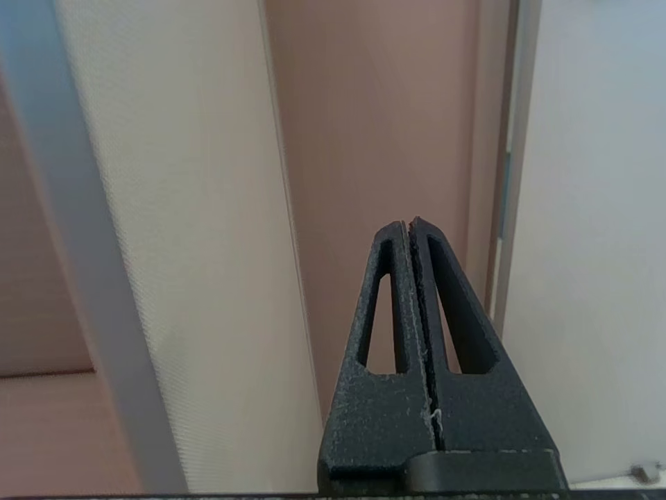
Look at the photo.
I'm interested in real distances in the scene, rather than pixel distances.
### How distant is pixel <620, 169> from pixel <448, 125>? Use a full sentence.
The distance from pixel <448, 125> to pixel <620, 169> is 21.5 cm.

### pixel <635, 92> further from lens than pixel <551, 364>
Nope.

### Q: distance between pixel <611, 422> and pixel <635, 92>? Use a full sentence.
The 3D distance between pixel <611, 422> and pixel <635, 92> comes to 54.9 cm.

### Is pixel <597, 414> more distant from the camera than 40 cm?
Yep.

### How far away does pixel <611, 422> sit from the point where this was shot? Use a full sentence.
In camera coordinates, pixel <611, 422> has a depth of 72.7 cm.

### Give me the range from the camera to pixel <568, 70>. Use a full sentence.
The distance between the lens and pixel <568, 70> is 47.2 cm.

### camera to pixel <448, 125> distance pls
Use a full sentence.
The camera's distance to pixel <448, 125> comes out to 55.0 cm.

